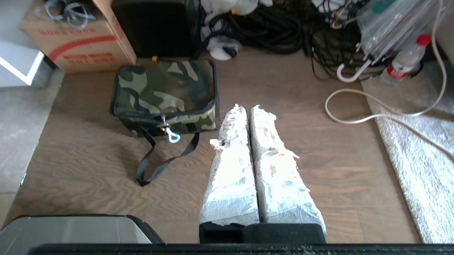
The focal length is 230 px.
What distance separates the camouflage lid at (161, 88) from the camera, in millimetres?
686 mm
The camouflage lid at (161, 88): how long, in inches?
11.9 in
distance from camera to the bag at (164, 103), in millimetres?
669 mm
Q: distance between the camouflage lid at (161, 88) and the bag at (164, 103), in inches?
2.1 in
